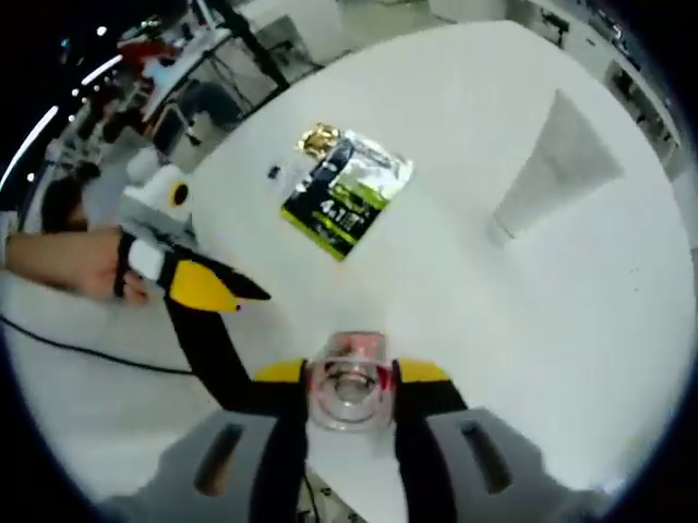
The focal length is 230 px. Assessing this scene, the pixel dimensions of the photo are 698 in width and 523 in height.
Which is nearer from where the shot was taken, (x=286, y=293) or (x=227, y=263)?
(x=286, y=293)

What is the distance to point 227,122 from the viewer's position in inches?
53.28

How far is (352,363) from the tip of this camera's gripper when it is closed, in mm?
43

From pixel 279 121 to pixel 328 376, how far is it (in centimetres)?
41.8

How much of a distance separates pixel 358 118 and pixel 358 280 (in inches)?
9.75

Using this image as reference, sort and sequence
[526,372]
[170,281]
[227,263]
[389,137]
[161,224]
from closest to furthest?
[170,281] < [161,224] < [526,372] < [389,137] < [227,263]

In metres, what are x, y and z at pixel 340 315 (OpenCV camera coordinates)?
(-0.012, 0.066, 0.257)

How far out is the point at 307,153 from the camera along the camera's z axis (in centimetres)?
31.3

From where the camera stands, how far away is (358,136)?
29.7cm

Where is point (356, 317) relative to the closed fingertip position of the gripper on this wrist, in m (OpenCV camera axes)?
(-0.005, 0.011, 0.125)

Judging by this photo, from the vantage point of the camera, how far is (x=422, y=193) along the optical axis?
0.853ft

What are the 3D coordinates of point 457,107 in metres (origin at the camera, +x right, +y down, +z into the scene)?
(0.166, -0.236, 0.270)

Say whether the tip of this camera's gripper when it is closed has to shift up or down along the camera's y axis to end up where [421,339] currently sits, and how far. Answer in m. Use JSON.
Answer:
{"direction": "down", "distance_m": 0.033}

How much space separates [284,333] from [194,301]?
0.159m

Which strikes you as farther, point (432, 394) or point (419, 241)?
point (419, 241)

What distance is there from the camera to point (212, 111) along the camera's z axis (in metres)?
1.196

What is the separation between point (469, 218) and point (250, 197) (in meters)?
0.313

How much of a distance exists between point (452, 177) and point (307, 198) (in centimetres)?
19.1

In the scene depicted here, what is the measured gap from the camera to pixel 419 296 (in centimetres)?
23.9

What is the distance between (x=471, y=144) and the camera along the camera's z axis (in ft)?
0.835

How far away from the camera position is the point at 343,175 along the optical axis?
0.942 feet

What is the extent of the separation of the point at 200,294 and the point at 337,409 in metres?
0.116

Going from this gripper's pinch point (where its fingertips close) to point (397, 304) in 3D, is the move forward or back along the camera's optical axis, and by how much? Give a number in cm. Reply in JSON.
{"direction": "forward", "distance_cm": 11.6}

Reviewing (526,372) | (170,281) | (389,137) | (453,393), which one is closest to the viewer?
(453,393)

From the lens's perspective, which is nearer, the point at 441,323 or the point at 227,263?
the point at 441,323

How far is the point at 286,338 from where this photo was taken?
0.881 ft

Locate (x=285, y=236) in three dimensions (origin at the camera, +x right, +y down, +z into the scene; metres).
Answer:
(-0.087, -0.029, 0.295)
